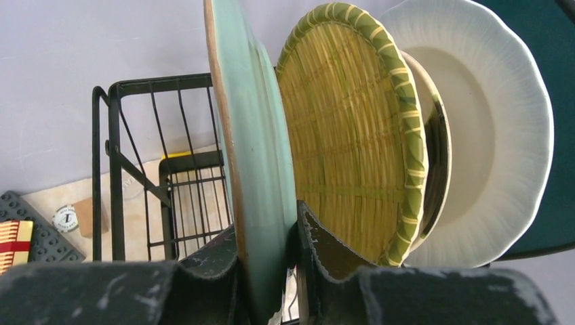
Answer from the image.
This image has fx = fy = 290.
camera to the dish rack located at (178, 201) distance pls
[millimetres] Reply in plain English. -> About 437 millimetres from the camera.
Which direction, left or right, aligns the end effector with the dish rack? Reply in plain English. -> Left, as far as I can tell.
